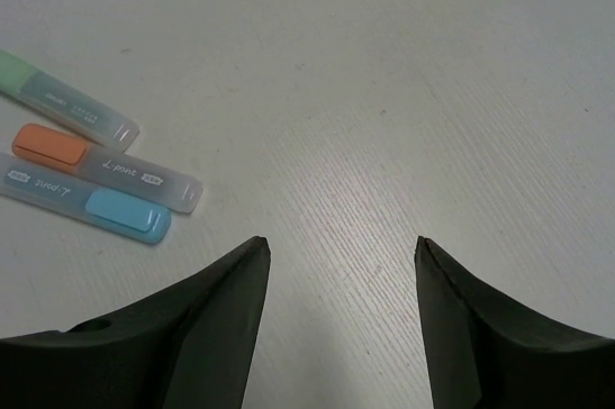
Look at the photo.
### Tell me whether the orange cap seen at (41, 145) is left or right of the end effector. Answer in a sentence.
To line up with the orange cap seen at (41, 145), the gripper must shift left.

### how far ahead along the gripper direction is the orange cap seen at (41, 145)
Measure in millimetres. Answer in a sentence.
In the gripper's forward direction, the gap from the tips to the orange cap seen at (41, 145) measures 112 mm.

